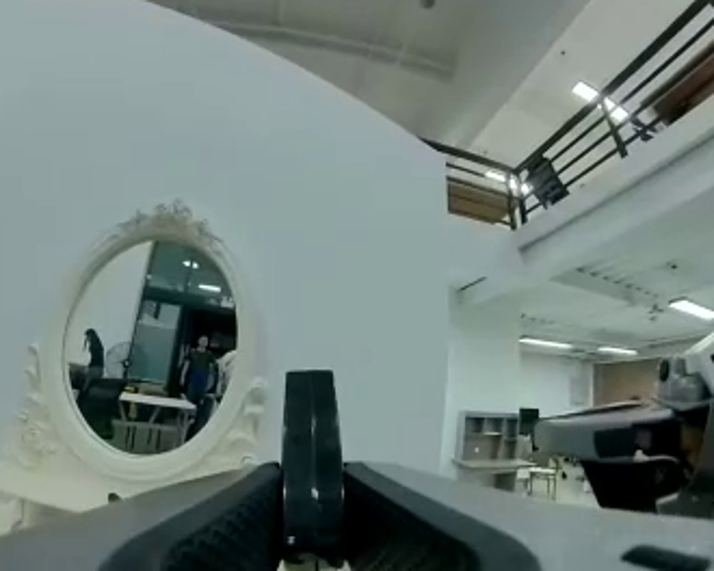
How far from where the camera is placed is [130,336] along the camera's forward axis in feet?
2.318

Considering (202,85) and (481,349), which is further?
(481,349)

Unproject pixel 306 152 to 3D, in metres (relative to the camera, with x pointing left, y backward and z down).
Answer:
(0.157, -1.018, -0.436)

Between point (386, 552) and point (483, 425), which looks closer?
point (386, 552)

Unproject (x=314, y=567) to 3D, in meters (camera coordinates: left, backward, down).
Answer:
(0.011, -0.086, 0.095)

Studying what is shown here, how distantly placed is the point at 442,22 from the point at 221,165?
4.720 m

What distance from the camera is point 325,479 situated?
0.316ft

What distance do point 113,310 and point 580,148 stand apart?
4.206 m

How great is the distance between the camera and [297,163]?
0.997 m

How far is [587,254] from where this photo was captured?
2.693m

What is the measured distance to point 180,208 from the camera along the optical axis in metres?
0.750

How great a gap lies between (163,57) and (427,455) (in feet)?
5.468

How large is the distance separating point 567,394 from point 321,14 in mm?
6864

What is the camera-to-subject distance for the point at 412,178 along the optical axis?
110.9 centimetres

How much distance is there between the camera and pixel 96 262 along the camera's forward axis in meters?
0.678

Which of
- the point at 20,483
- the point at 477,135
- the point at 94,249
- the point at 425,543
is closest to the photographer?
the point at 425,543

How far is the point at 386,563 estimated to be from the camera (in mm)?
77

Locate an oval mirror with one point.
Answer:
(150, 357)
